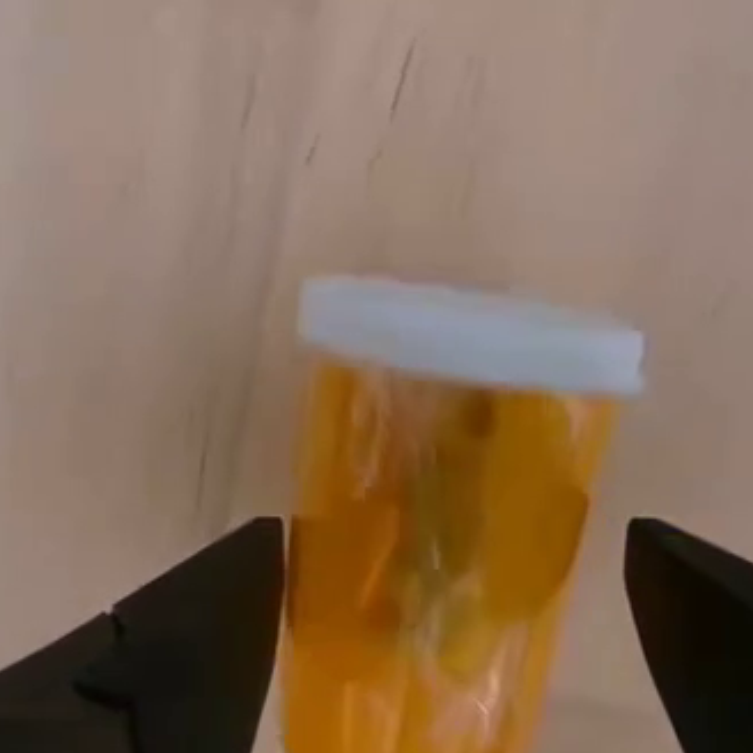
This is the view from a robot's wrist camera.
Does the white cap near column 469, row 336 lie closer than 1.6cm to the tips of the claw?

Nope.

